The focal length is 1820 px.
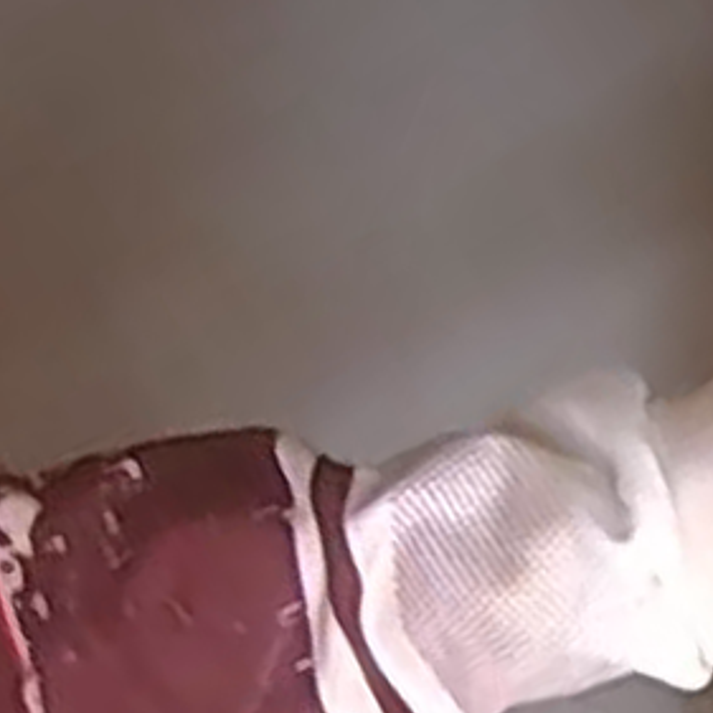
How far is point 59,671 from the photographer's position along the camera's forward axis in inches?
15.56

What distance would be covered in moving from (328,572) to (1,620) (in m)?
0.07

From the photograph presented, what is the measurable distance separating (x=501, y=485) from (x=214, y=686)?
0.08 metres

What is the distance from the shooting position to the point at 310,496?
1.323 feet

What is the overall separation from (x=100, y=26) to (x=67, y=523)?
1.14 meters

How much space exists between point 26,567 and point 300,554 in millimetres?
62

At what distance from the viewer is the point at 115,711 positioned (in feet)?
1.32

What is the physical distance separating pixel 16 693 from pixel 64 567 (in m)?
0.03

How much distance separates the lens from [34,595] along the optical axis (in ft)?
1.32

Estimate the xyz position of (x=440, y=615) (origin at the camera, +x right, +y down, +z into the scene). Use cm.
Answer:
(1.8, 5.5, 38.6)

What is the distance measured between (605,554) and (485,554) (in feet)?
0.09

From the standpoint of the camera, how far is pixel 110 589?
40.2 cm

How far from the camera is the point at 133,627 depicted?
396mm

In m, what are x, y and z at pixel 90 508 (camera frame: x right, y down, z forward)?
(-0.060, 0.034, 0.411)

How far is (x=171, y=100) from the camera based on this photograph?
1.47m

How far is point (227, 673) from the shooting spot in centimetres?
39.6

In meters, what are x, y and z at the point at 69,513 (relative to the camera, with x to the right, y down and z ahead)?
(-0.064, 0.035, 0.407)

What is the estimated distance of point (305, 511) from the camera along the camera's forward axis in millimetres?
401
